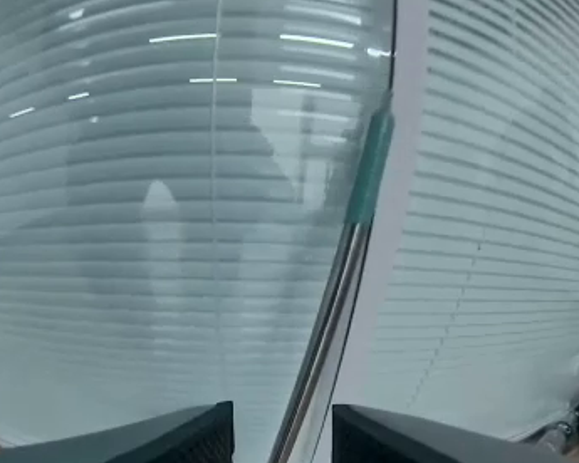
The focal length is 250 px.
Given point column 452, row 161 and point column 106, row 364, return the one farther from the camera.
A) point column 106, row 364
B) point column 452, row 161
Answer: A)
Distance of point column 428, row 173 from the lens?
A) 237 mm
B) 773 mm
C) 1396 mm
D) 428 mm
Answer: A)
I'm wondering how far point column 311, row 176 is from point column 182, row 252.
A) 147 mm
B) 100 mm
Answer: A)
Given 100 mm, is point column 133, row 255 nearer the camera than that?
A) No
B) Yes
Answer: A)
